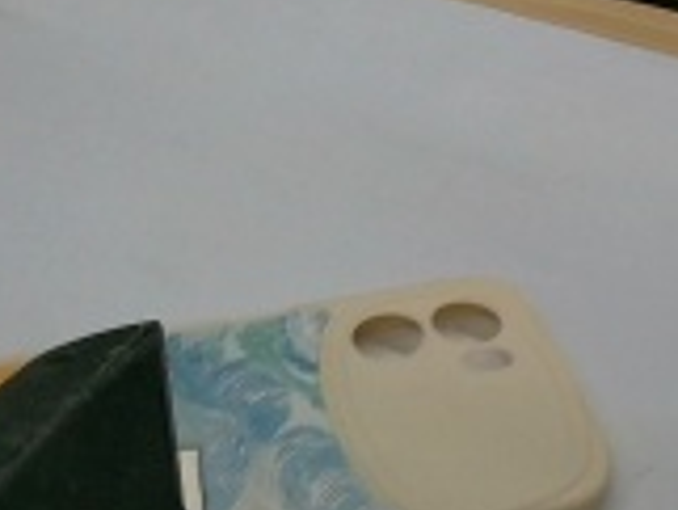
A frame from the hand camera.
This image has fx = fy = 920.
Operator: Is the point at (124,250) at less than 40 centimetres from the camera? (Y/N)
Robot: Y
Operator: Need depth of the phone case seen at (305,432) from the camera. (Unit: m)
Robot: 0.211 metres
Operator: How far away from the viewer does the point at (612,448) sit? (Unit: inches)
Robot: 8.5 inches
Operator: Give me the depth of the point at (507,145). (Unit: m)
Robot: 0.325 metres
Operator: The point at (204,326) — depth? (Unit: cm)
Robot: 24.3 centimetres
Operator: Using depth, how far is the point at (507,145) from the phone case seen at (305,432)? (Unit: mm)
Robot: 155 millimetres
